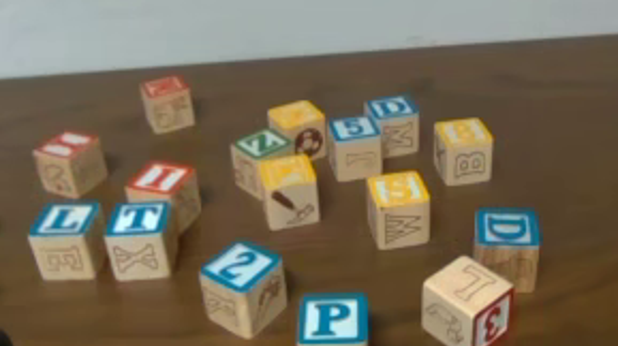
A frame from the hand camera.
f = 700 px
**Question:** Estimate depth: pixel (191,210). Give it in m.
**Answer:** 0.416 m

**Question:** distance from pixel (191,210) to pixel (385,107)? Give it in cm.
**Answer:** 14.3 cm

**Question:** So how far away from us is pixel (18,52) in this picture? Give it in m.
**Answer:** 0.613 m

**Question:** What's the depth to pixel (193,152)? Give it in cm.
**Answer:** 49.3 cm

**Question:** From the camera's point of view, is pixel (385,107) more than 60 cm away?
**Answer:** No

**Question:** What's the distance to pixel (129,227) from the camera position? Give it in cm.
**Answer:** 37.1 cm

